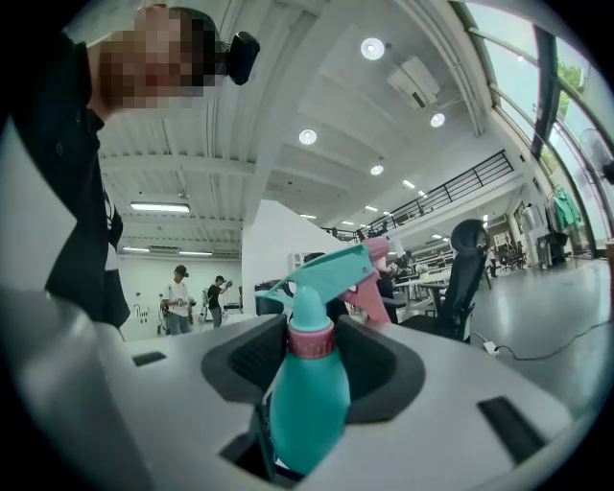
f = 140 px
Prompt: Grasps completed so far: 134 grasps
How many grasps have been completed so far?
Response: So far, 134 grasps have been completed.

Prompt: Roughly how far is the pink plastic collar at pixel 311,339 from the spot at 296,326 in the actual scene?
Response: 0.014 m.

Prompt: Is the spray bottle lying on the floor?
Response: No, it is held between the jaws of the gripper.

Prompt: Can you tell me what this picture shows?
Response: A fisheye view of a gripper holding a teal and pink spray bottle in a bright, high-ceilinged workspace, with a person standing close by on the left and others in the background.

Prompt: Which is at less depth: the spot at 208,338 or the pink plastic collar at pixel 311,339?
Response: The spot at 208,338.

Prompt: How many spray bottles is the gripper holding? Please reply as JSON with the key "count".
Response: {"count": 1}

